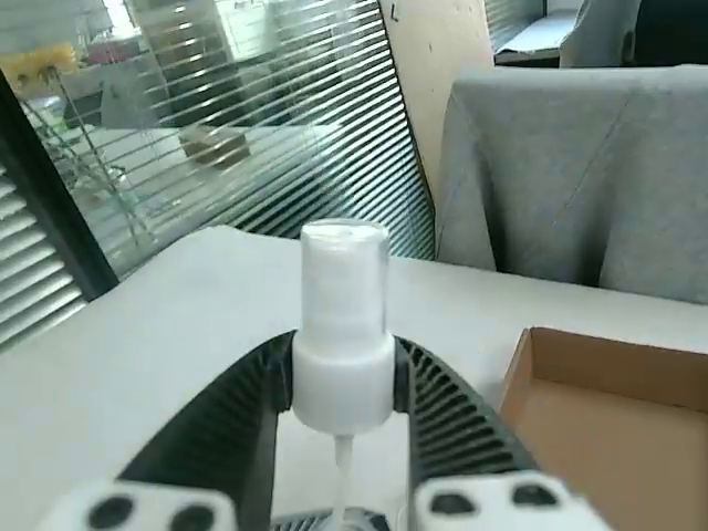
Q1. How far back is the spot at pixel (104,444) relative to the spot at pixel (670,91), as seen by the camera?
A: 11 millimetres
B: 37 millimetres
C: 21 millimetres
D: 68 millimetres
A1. D: 68 millimetres

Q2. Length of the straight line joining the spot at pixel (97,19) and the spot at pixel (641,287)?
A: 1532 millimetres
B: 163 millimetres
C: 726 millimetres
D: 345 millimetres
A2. C: 726 millimetres

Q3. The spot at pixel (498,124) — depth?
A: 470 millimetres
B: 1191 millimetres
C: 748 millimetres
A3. A: 470 millimetres

